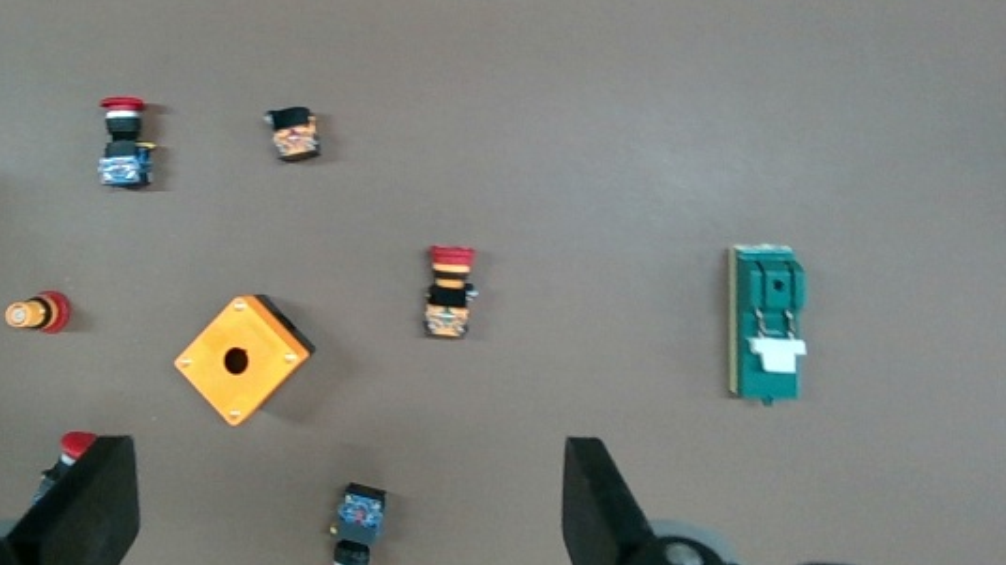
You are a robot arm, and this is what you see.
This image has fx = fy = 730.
To push the switch off the farther of the photo's left and right edges, which side of it do I poke, right or left?
Answer:
right
If the wrist turned the camera away from the orange box located at (241, 359), would it be turning right or left?
Answer:
right
If this photo were mirrored side-to-side, on which side of centre would the orange box located at (241, 359) be: right or left?
Answer:
right
